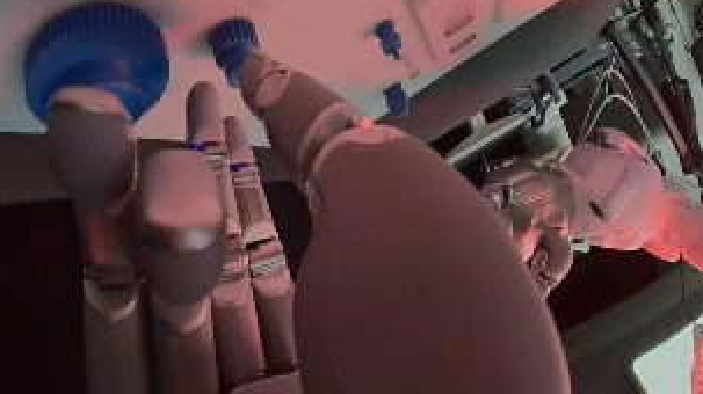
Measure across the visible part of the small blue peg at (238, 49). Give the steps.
Real span ≈ 2.0 cm
Edges: (216, 61), (257, 41)
Apparent span = sqrt((257 - 216)^2 + (61 - 41)^2) = 46 px
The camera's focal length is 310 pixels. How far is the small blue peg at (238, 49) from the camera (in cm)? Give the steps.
Depth = focal length * real span / apparent span = 310 * 2.0 / 46 = 13.5 cm
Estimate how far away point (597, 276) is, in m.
2.144
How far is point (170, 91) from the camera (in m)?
0.155
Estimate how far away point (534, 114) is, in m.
1.364
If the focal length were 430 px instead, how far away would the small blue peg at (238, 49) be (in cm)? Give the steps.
Depth = focal length * real span / apparent span = 430 * 2.0 / 46 = 18.7 cm
